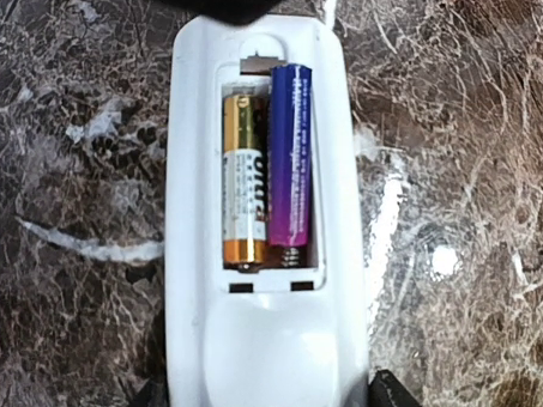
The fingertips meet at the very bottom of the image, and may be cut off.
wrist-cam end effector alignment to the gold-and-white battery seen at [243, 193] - 7 millimetres left, 44 millimetres up
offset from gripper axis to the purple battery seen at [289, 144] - 4 millimetres right, 55 millimetres up
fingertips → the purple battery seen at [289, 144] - 62 millimetres
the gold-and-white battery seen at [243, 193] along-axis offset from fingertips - 23 millimetres
